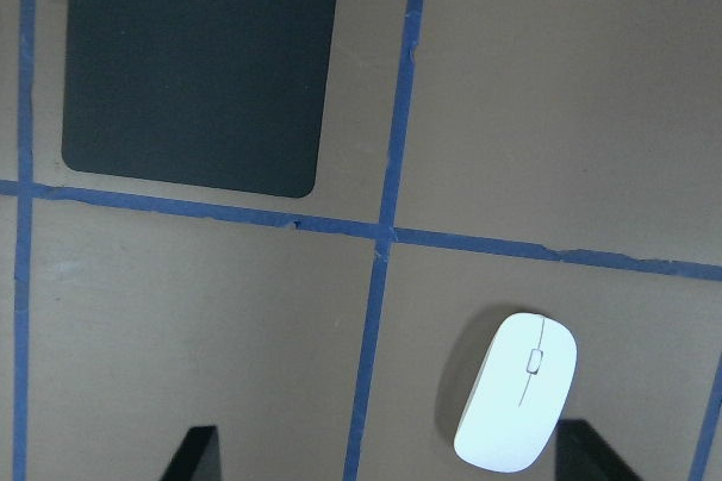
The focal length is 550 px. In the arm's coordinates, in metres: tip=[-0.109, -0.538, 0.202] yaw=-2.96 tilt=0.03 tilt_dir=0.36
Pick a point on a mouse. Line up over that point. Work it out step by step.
Mouse: at (516, 399)
Spot straight below the gripper: (371, 285)
Gap right in the picture ≈ 0.092 m
Gap up in the picture ≈ -0.072 m
Picture right, in the arm's axes = (cos(yaw), sin(yaw)) = (cos(-2.96), sin(-2.96)) = (-0.984, -0.181)
Picture up, in the arm's axes = (-sin(yaw), cos(yaw)) = (0.181, -0.984)
Move = gap right * picture right + gap up * picture up = 0.092 * (-0.984, -0.181) + (-0.072) * (0.181, -0.984) = (-0.104, 0.054) m
Goal = tip + move = (-0.109, -0.538) + (-0.104, 0.054) = (-0.213, -0.484) m
Length of the move = sqrt((-0.104)^2 + 0.054^2) = 0.117 m
Lined up before moving (within 0.02 m)? 0.117 >= 0.02, so no
